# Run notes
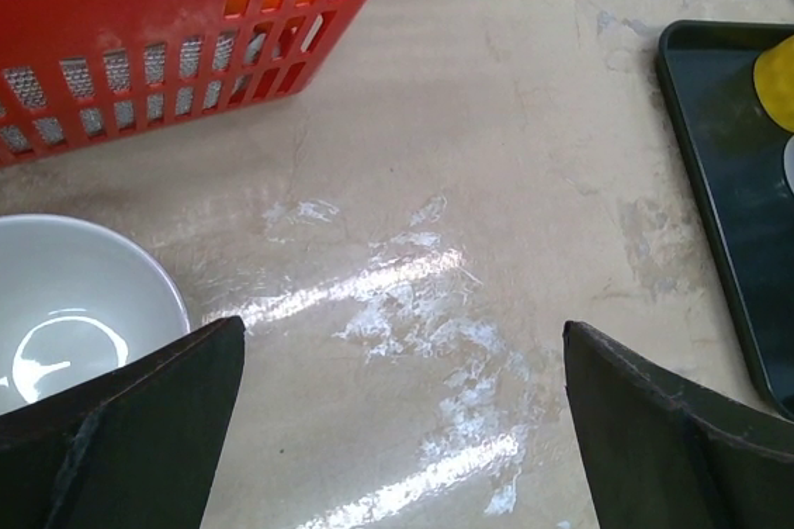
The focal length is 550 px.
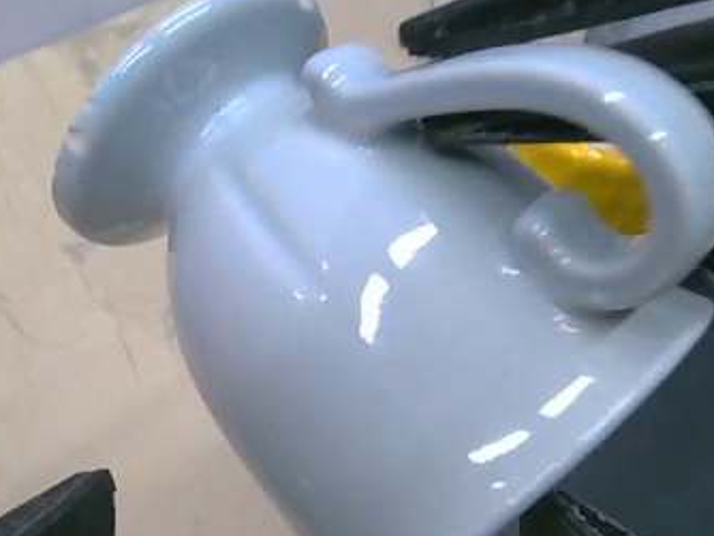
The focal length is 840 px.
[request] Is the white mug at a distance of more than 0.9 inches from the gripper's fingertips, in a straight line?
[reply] yes
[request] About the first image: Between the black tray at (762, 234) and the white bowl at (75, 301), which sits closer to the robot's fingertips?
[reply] white bowl
